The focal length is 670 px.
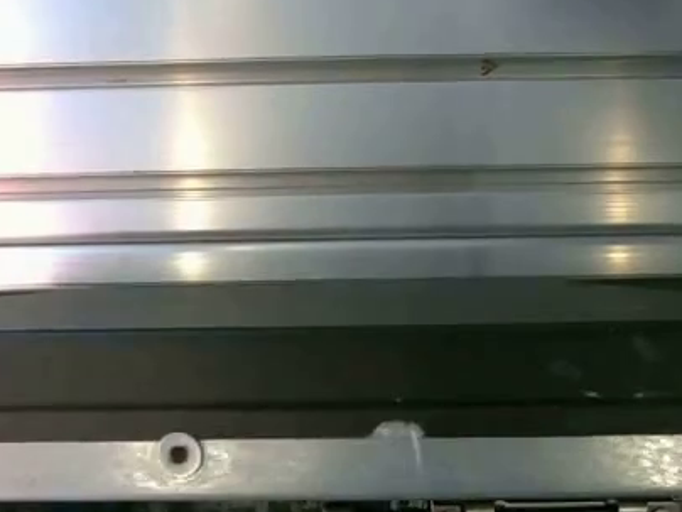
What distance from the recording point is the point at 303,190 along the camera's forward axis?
24.7 cm

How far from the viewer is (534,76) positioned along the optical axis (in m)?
0.242

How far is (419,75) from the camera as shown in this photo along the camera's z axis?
0.800 feet

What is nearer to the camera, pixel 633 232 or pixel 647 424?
pixel 647 424

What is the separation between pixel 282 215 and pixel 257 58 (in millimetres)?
56

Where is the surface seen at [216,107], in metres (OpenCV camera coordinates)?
(-0.045, -0.054, 0.246)

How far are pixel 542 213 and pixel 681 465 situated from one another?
0.184 m

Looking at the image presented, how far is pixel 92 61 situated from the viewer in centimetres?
24.0

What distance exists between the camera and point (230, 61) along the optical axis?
0.242m

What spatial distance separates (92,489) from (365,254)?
0.597 ft

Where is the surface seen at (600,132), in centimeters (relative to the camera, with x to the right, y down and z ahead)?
(9.4, -4.5, 24.3)

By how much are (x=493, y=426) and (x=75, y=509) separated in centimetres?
18.7

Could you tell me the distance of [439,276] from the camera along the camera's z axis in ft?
0.800

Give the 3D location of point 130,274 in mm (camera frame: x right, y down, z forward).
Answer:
(-78, 7, 249)

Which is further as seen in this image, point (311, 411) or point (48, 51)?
point (48, 51)

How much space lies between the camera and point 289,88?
9.64 inches

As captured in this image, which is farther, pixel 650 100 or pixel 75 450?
pixel 650 100

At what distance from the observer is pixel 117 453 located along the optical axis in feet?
0.228

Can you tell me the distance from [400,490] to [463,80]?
19.8cm

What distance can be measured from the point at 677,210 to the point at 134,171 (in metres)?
0.199

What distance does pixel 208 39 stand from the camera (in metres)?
0.240
